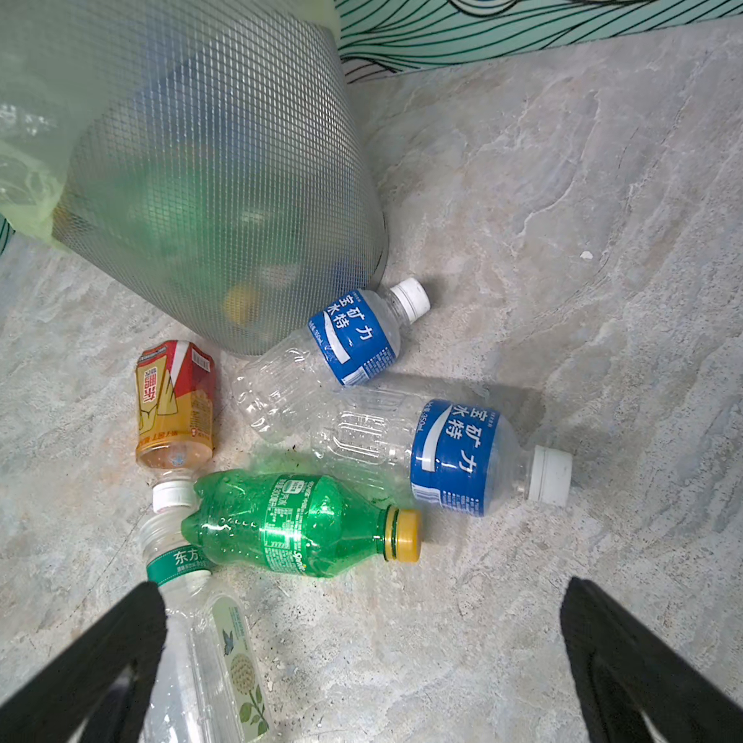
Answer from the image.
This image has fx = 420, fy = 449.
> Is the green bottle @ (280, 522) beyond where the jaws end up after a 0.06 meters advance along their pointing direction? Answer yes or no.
yes
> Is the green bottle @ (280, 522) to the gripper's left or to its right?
Pretty sure it's left.
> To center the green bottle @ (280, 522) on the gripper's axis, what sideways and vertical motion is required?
It's 0.048 meters left and 0.112 meters down.
